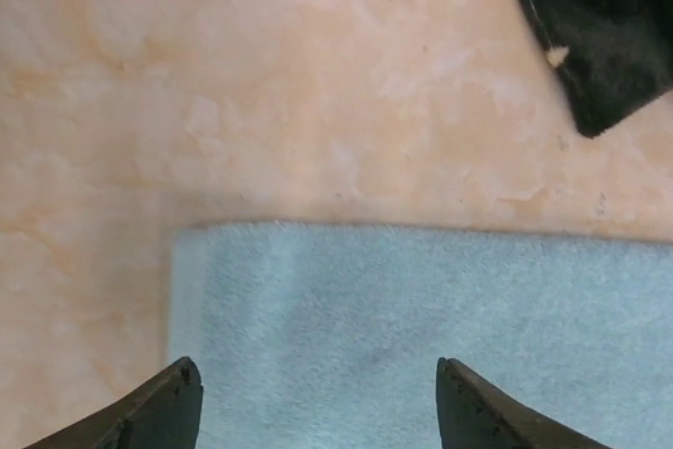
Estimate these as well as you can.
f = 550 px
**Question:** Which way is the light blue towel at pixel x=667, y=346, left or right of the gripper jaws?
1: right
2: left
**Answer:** 1

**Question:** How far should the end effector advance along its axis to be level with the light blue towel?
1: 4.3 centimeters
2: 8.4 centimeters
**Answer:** 2

